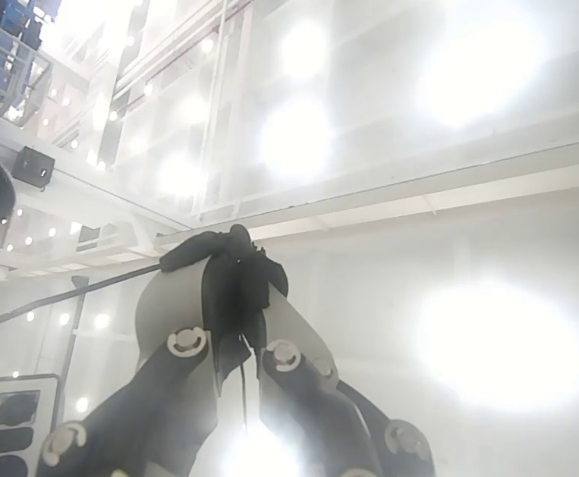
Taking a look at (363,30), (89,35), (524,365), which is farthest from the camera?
(89,35)

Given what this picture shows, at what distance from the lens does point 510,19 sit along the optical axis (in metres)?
5.57

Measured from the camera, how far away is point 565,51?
5.04 meters

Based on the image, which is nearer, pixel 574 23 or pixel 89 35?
pixel 574 23

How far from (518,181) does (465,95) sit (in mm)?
1609

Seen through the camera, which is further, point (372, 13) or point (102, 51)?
point (102, 51)

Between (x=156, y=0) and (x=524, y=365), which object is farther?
(x=156, y=0)

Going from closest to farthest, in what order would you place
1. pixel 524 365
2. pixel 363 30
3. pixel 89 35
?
pixel 524 365 → pixel 363 30 → pixel 89 35

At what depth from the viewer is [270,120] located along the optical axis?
26.281 ft

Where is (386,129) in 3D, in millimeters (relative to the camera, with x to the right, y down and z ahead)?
(1536, -1776, 6179)

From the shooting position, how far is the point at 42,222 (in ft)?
28.23

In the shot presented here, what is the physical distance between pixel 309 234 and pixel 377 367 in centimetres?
278.0

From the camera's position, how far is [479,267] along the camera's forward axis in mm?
5254

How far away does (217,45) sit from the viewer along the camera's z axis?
9630 mm

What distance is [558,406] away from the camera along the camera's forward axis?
436.2 cm

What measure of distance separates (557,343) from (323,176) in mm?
4203

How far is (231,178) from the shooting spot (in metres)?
8.18

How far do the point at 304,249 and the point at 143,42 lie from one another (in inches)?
351.66

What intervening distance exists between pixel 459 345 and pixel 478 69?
399.7cm

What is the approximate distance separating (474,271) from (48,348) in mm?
9818

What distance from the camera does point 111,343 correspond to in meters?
7.91

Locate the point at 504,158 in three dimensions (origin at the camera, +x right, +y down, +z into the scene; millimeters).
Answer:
(2739, -991, 5029)

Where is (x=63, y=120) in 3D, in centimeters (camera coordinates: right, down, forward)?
(-715.2, -362.9, 1002.1)
